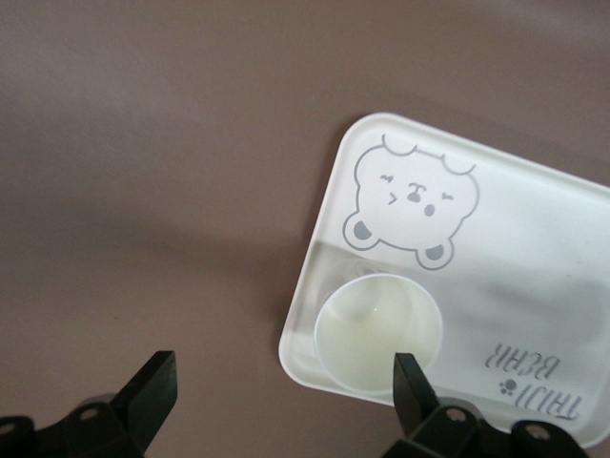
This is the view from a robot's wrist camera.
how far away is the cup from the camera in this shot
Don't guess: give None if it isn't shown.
It's 0.298m away.
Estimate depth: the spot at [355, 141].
Maybe 0.278m.
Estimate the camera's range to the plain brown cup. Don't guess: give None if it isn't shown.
None
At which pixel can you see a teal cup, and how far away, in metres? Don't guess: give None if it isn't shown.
None
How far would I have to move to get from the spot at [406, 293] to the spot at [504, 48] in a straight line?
It comes to 0.202m.
